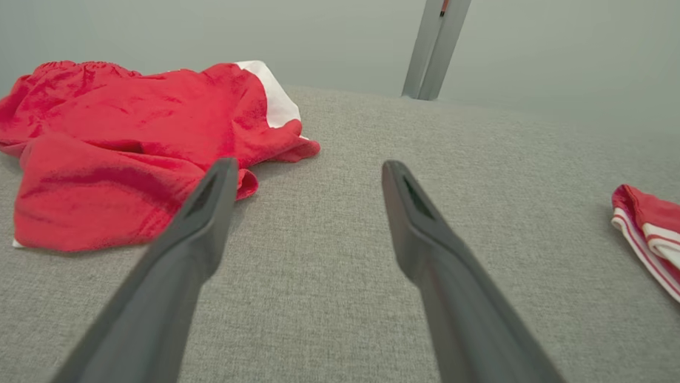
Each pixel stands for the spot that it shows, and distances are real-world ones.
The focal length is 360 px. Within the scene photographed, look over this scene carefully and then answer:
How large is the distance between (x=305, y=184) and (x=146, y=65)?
0.60 meters

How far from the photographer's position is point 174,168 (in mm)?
208

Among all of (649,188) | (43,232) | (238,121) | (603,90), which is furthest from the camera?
(603,90)

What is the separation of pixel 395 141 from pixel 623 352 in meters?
0.20

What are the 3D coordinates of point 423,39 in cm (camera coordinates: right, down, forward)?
(15.8, -28.7, 67.4)

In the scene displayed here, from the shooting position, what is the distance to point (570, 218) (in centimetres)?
28.6

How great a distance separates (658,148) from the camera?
42.4 cm

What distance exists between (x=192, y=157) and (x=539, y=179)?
0.913ft

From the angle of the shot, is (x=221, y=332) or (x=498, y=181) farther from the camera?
(x=498, y=181)

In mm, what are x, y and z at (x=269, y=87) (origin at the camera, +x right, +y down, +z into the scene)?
(-58, -86, 287)

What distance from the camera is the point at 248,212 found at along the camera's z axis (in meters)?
0.24

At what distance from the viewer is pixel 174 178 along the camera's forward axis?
0.19m

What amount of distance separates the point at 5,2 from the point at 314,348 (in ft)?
2.83

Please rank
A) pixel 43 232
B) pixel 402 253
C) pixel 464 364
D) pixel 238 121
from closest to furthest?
pixel 464 364 → pixel 402 253 → pixel 43 232 → pixel 238 121

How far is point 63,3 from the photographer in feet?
1.92

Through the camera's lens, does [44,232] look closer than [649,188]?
Yes

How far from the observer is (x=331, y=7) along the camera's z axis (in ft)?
2.05

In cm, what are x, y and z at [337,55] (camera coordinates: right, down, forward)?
(-0.5, -26.4, 68.3)

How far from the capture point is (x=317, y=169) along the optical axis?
283 millimetres

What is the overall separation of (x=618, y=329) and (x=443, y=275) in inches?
8.15

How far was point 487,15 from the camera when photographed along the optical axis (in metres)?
0.65

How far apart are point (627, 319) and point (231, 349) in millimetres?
221

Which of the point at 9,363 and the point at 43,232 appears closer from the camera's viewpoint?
the point at 9,363
